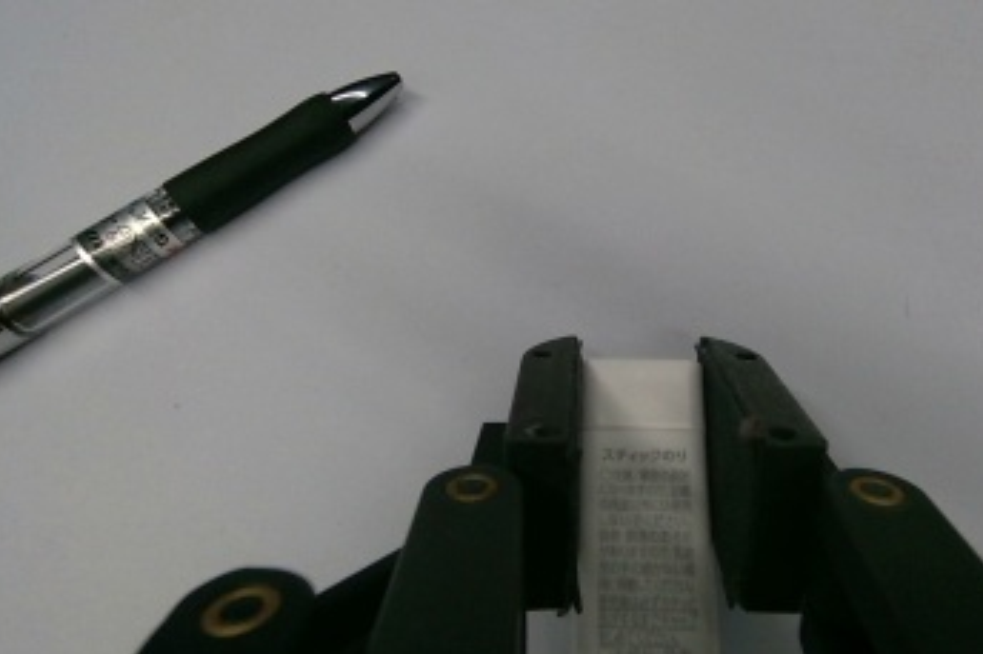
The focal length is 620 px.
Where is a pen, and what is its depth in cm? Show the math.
Position in the image: (230, 181)
Edge pixels: (161, 187), (194, 240)
Size in pixels = √((194 - 161)² + (240 - 187)²) = 62 px
True size ≈ 1.2 cm
Depth = focal length · true size / size in pixels = 620 · 1.2 / 62 = 12.0 cm
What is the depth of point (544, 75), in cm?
14.9
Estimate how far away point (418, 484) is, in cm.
11.1
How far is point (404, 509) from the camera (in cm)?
10.9
